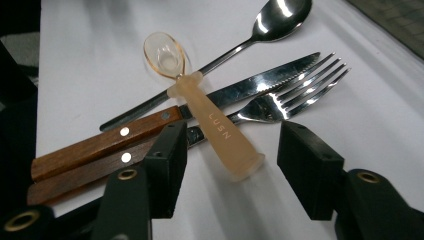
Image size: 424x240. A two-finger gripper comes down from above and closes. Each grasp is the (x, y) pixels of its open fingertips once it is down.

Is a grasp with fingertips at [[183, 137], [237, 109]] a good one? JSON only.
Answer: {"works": true}

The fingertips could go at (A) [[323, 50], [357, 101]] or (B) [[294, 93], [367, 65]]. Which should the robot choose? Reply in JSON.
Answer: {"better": "A", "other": "slips"}

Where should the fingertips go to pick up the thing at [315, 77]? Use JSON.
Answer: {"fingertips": [[320, 48], [346, 116]]}

